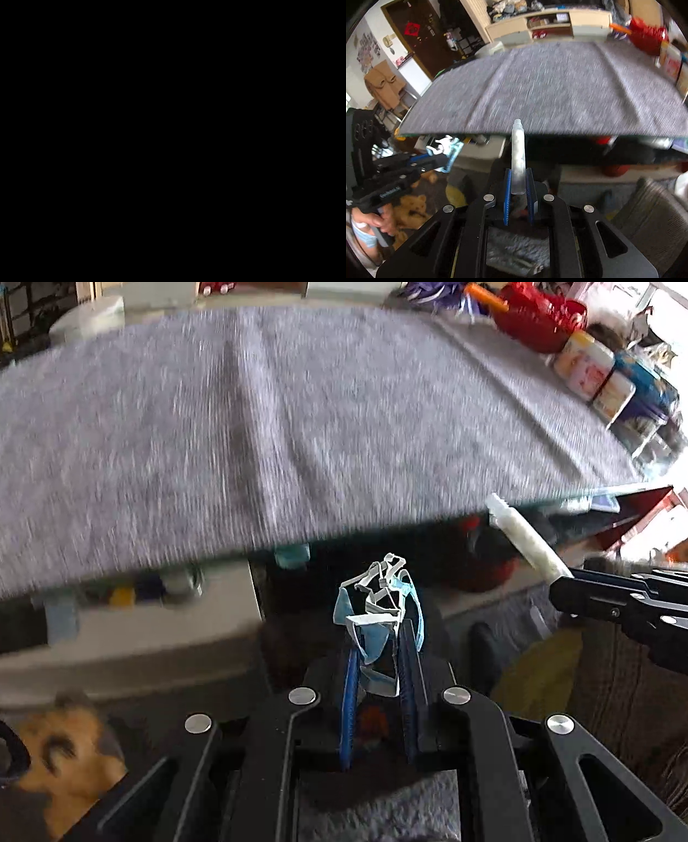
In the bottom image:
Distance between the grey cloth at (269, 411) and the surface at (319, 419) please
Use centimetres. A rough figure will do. 4 cm
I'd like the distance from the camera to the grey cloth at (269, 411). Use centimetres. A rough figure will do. 24 cm
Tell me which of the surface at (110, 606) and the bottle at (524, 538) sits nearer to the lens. the bottle at (524, 538)
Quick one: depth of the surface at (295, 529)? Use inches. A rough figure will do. 7 in
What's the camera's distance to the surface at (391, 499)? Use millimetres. 212 mm
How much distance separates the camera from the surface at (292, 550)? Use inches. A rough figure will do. 7 in
